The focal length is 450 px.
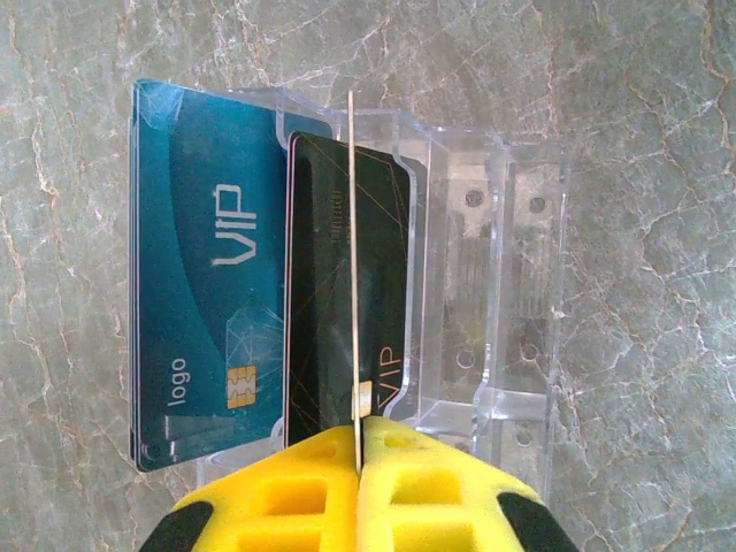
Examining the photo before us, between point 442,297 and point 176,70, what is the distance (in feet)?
0.583

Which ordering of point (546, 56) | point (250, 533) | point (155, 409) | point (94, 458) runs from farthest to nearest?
point (94, 458) > point (546, 56) > point (155, 409) > point (250, 533)

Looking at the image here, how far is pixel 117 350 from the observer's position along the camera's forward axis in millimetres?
251

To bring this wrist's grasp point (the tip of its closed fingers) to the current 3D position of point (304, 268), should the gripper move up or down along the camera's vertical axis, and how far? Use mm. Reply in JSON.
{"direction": "up", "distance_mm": 37}

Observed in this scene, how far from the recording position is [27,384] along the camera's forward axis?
273 mm

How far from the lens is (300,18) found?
0.211 metres

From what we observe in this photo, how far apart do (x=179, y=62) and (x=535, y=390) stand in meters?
0.233

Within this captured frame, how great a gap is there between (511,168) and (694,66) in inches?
2.91

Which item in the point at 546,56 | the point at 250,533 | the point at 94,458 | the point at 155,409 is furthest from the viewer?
the point at 94,458

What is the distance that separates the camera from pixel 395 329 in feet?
0.466

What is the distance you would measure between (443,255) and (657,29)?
0.387 feet

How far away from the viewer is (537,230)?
0.611ft

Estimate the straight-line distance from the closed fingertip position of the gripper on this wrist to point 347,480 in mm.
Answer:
26

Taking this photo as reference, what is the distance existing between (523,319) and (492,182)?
2.32 inches

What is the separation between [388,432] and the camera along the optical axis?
8.3cm

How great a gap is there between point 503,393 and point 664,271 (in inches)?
3.13

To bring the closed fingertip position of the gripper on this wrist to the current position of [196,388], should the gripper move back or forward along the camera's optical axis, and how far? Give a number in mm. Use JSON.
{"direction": "forward", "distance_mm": 20}

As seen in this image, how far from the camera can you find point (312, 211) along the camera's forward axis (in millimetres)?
119

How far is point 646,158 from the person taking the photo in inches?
6.85

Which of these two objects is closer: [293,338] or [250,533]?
[250,533]

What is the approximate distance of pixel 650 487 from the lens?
0.180 metres

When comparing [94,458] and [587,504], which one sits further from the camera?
[94,458]

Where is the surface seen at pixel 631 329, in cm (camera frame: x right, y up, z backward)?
(10.7, -2.1, -17.9)

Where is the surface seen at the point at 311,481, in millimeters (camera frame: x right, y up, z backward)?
(-8, -32, -70)

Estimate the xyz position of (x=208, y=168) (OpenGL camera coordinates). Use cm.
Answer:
(-3.8, 2.7, -11.1)

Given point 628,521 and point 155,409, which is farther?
point 628,521

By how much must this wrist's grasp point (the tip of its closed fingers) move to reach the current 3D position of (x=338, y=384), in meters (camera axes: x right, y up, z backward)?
(-0.008, 0.004, -0.037)
